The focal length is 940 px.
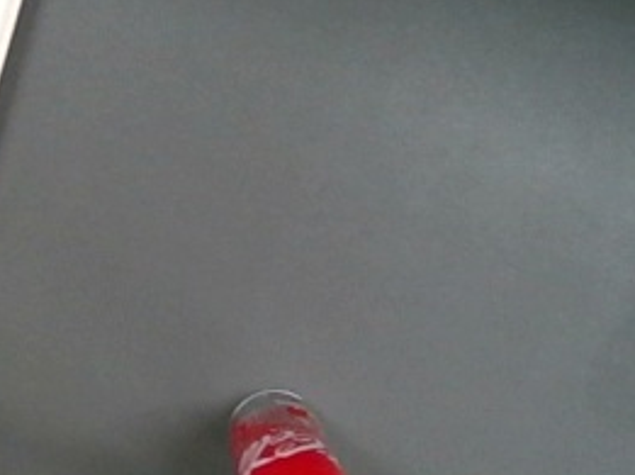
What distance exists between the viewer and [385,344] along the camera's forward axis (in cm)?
55.2

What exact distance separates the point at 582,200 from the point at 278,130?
0.571 feet

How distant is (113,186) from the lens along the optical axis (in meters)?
0.523

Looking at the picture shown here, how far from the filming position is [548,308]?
563 mm

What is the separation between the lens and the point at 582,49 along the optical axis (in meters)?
0.553

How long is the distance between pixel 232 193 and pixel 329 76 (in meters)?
0.082

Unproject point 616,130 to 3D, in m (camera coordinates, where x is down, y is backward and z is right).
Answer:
(-0.056, -0.559, 0.160)

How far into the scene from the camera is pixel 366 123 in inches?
21.23

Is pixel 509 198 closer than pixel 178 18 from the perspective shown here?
No

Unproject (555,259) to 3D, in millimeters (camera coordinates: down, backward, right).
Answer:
(14, -561, 131)

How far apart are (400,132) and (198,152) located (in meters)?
0.112

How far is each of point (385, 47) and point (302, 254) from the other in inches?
4.73

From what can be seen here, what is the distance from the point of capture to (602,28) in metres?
0.553

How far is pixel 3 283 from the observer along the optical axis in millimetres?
519

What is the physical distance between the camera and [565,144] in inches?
21.89

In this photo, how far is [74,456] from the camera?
1.748 ft

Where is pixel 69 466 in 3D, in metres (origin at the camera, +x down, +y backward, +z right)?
(0.135, -0.533, -0.146)

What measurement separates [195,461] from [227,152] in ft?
0.593

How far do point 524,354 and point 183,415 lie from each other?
19.9 cm
